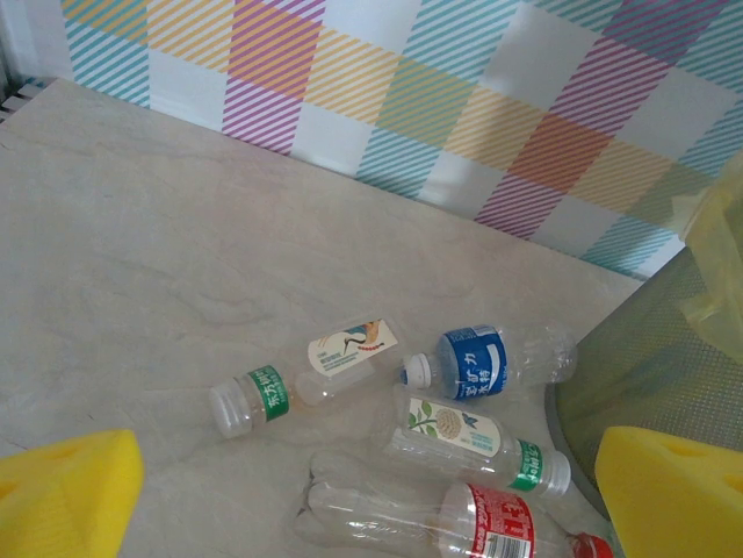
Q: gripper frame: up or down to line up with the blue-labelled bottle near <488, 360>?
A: down
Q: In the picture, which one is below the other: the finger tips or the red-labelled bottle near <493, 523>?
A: the red-labelled bottle near <493, 523>
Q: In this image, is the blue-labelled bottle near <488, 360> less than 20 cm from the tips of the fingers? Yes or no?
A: no
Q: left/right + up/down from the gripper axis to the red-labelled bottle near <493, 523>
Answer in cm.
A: right: 8.8 cm and down: 21.4 cm
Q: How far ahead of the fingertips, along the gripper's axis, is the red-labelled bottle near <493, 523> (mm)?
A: 138 mm
